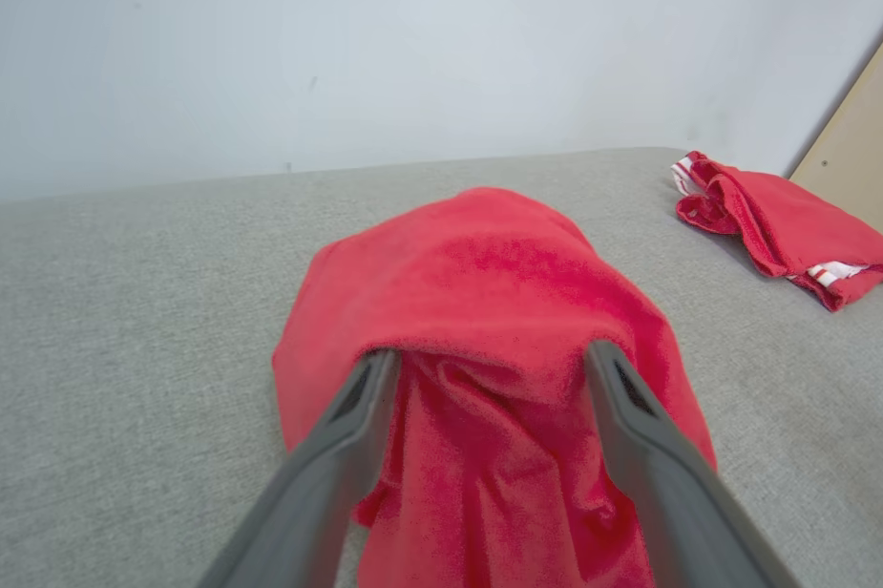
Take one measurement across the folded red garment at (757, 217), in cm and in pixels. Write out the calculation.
Physical size ≈ 18.7 cm
Edge pixels: (673, 171), (879, 284)
Apparent size = √((879 - 673)² + (284 - 171)²) = 235 px
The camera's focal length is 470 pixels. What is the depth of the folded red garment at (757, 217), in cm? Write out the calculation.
Depth = focal length × physical size / apparent size = 470 × 18.7 / 235 = 37.4 cm
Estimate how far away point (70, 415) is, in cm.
15.8
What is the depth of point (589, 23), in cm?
61.2
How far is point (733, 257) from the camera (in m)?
0.358
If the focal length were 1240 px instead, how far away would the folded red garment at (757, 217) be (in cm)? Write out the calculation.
Depth = focal length × physical size / apparent size = 1240 × 18.7 / 235 = 98.7 cm
